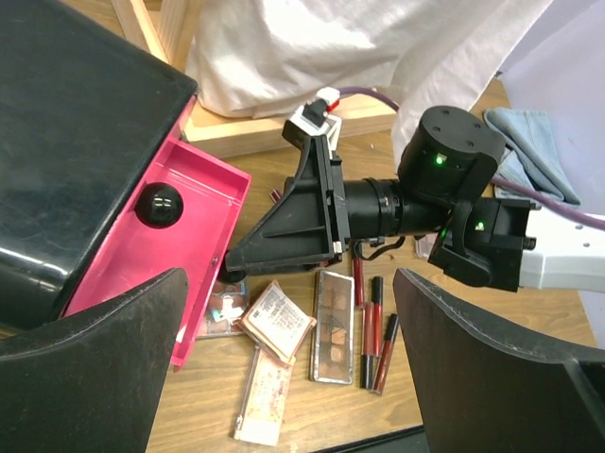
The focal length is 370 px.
Need depth of the brown eyeshadow palette seen at (334, 326) from the camera. The brown eyeshadow palette seen at (334, 326) sits about 43.7 cm away.
How much deeper does the long pale palette seen at (263, 408) sit in the image than the black case seen at (66, 142)? It's 16.9 cm farther away.
does the camera sit more than 78 cm from point (187, 167)
Yes or no? no
Report the depth difference of point (206, 279) with respect to point (11, 298). Around 13.8 cm, I think.
Compare the depth of point (381, 255) and the square compact seen at (276, 321). Which is farther? Point (381, 255), by depth.
How far is the long pale palette seen at (263, 408) to the brown eyeshadow palette seen at (334, 326)? Straight line: 12.3 cm.
Where along the depth axis is point (468, 47), counting from the camera? The camera is 28.5 cm from point (468, 47).
